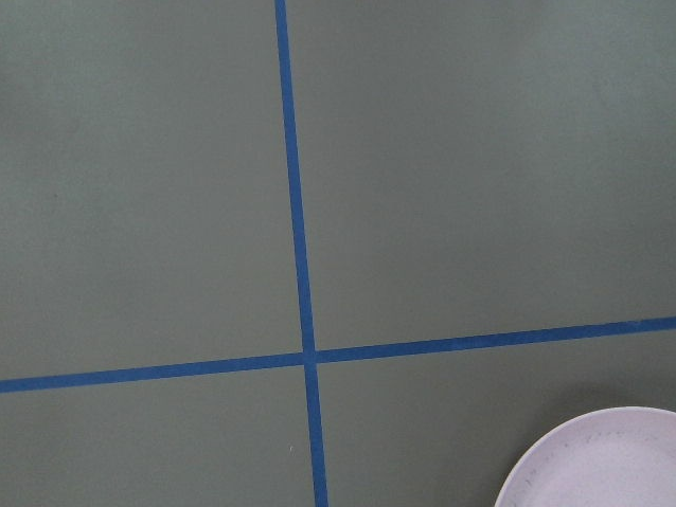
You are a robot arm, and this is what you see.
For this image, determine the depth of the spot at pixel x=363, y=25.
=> around 44.3cm
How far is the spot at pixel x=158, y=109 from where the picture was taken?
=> around 43.4cm
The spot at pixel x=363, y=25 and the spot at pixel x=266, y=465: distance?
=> around 38.1cm
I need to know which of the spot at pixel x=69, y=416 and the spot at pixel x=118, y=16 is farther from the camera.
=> the spot at pixel x=118, y=16
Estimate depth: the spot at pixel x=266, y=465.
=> around 37.4cm
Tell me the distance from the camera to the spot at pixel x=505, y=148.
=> around 41.7cm
